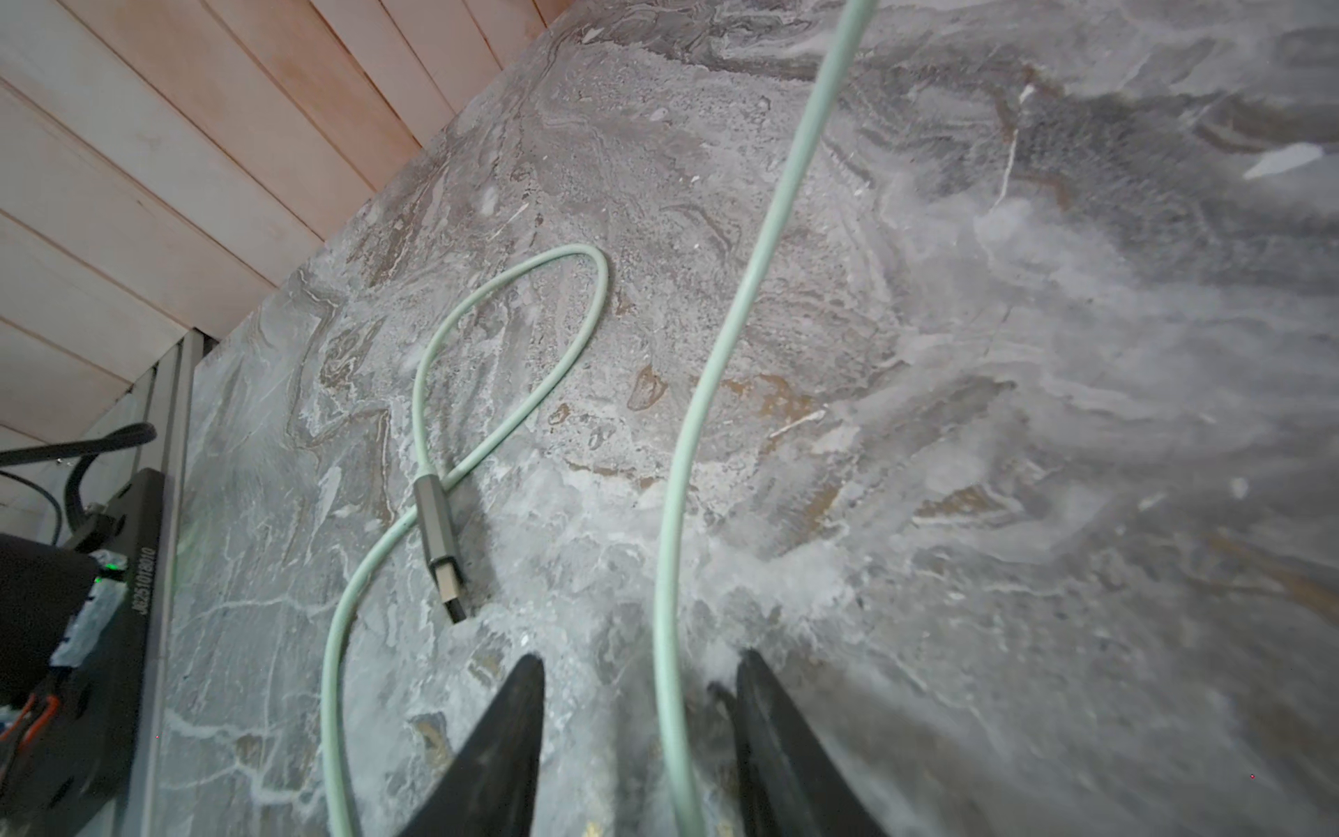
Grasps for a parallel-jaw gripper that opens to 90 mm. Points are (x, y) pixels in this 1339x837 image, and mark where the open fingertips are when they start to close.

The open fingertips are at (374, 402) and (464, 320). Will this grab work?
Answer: No

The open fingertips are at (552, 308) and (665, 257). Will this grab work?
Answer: Yes

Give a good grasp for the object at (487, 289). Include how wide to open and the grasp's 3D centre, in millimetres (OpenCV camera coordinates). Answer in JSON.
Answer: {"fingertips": [[575, 310], [633, 292]], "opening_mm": 26, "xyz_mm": [-13, -40, 184]}

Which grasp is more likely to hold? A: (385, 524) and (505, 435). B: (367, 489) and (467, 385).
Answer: A

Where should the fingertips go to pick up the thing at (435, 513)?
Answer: [[412, 526], [482, 471]]

